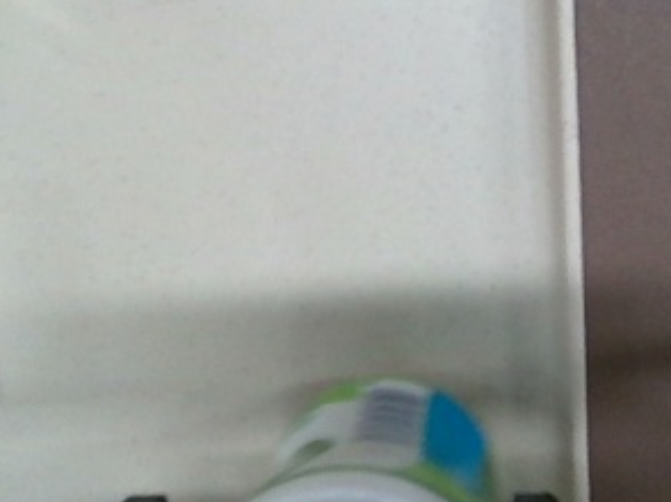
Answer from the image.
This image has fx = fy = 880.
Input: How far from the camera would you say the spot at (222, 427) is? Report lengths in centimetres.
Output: 22.3cm or so.
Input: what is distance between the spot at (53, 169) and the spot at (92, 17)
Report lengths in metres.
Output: The distance is about 0.039m.
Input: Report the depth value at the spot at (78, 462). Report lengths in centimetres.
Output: About 23.2cm from the camera.
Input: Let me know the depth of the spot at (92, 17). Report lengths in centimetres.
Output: That's 21.4cm.
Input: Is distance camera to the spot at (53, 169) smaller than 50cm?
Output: yes
